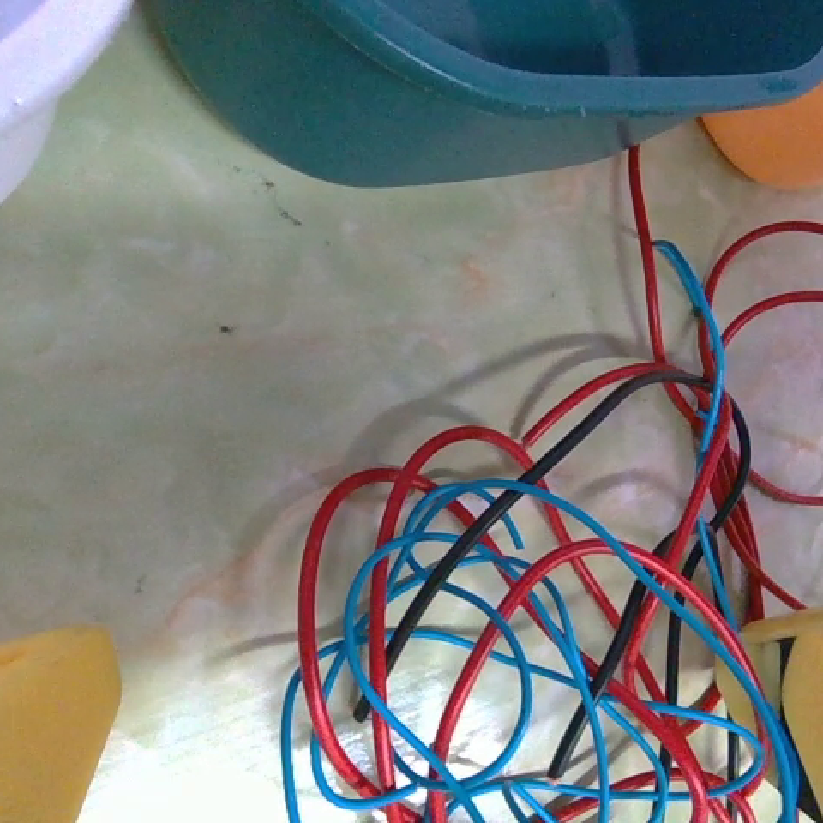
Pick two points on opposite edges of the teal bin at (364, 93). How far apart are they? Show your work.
Physical span ~ 12.5 cm
Opposite edges: (201, 93), (801, 93)
Span in the image = 801 - 201 = 600 px
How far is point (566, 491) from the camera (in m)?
0.183
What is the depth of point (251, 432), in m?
0.141
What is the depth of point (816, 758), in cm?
8.8
